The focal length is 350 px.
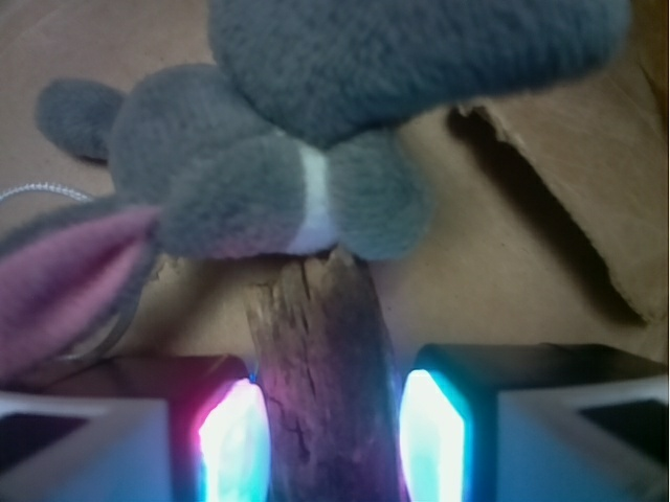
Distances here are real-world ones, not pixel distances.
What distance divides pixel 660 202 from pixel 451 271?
0.060 meters

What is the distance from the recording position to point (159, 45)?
0.069 meters

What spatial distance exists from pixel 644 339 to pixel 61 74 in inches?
5.66

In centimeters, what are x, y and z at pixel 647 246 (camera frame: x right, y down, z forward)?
(7.8, -0.2, 7.4)

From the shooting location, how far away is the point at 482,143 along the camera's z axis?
77 mm

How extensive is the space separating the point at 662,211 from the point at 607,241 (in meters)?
0.022

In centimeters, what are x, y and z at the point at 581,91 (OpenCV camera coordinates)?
(6.6, -4.1, 8.0)

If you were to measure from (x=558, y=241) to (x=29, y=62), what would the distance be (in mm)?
120

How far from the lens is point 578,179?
0.075 m

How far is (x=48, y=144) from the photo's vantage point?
0.062 metres

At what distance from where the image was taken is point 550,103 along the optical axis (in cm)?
7.8

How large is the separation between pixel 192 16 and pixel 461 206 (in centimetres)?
7.1

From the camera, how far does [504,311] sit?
71 mm

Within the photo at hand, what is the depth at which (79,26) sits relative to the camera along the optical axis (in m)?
0.065

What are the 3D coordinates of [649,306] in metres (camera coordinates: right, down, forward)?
(0.076, 0.012, 0.072)

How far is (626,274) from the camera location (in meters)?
0.072

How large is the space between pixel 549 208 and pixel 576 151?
15 mm

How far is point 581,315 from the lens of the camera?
7.4 centimetres
